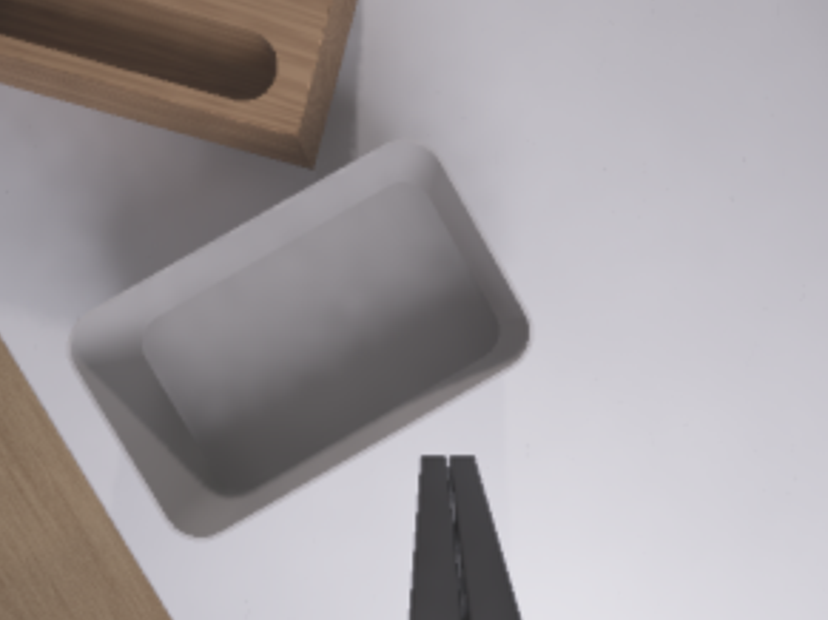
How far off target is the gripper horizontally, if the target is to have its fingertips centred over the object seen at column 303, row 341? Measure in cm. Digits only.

6

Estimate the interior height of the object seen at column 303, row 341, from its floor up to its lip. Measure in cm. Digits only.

6

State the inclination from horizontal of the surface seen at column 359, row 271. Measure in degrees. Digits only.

0

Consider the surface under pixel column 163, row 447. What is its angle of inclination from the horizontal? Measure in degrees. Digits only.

90

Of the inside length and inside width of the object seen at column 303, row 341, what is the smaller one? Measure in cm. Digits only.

10

